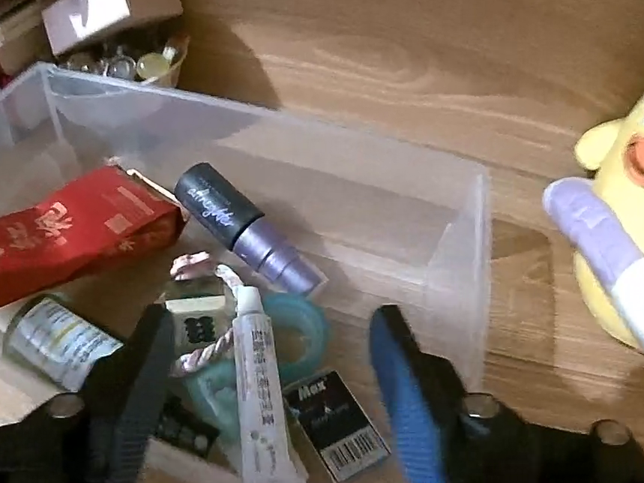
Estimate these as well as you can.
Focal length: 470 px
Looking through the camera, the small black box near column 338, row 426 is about 6.9 inches away.
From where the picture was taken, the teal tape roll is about 7.9 inches away.
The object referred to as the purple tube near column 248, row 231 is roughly 3.4 inches long.
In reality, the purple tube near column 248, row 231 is 0.9 inches wide.
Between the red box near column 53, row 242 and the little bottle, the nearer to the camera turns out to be the little bottle.
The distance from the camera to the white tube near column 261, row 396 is 6.4 inches.
